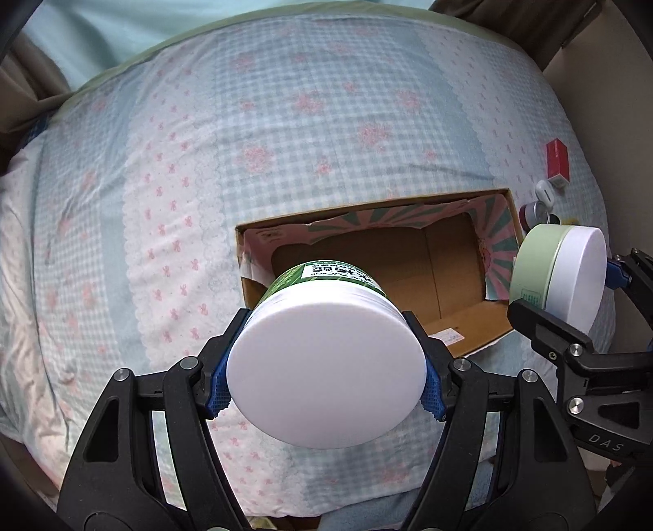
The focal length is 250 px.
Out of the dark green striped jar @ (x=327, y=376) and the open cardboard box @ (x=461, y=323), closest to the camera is the dark green striped jar.
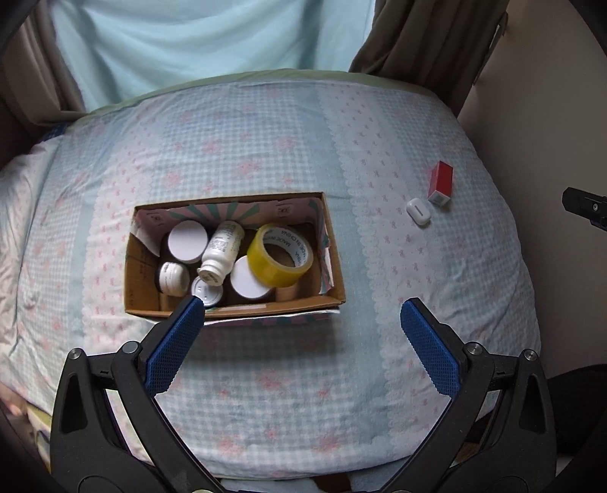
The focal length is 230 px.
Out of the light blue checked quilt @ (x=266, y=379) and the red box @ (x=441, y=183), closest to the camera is the light blue checked quilt.
